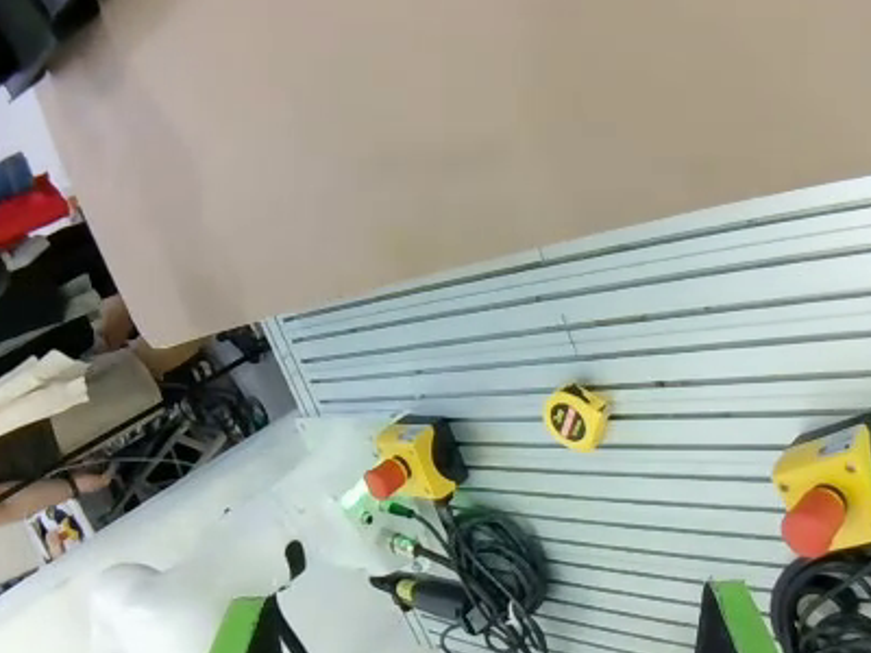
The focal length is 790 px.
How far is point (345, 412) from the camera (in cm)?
101.8
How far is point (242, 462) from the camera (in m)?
2.085
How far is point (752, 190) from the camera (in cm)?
37.0
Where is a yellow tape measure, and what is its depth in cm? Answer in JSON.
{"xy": [575, 414], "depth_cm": 70.6}
